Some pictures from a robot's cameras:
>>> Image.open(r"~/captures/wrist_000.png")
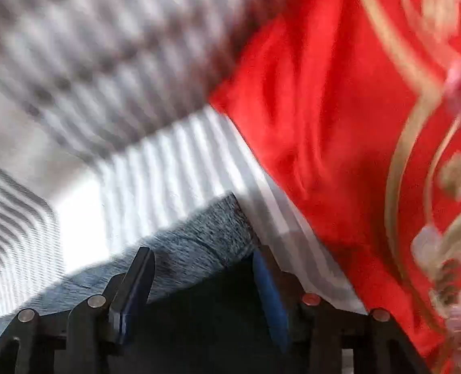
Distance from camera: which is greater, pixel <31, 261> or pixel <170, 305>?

pixel <31, 261>

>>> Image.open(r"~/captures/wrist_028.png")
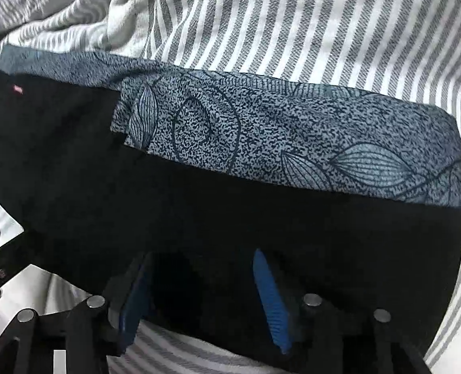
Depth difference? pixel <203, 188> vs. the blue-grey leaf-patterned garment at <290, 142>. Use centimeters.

about 2.4 centimeters

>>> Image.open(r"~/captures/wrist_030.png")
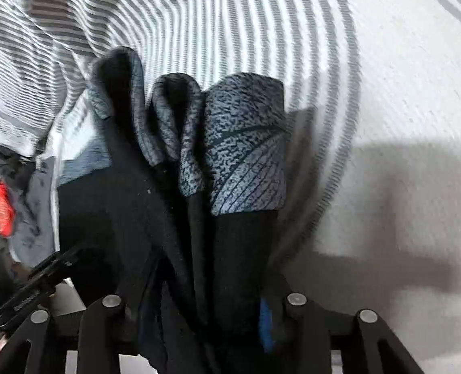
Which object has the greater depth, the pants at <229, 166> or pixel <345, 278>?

pixel <345, 278>

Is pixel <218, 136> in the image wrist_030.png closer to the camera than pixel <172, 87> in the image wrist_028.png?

yes

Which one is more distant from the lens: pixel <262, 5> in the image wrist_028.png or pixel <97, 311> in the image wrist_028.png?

pixel <262, 5> in the image wrist_028.png

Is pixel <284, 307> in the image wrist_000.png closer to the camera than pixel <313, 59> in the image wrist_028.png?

yes

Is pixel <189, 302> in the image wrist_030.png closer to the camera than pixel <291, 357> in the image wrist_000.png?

no

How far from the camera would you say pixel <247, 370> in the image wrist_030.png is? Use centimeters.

about 9.3 centimeters

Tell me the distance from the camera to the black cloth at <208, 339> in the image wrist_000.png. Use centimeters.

about 12.2 centimeters

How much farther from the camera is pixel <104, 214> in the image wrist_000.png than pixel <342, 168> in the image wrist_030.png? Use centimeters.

6.0 centimeters

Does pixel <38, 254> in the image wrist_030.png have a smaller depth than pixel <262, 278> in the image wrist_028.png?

no

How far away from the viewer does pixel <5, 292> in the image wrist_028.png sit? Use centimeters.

about 20.5 centimeters

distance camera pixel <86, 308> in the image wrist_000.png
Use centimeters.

about 6.6 centimeters

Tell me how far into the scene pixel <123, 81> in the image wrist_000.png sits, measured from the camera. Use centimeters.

about 14.8 centimeters

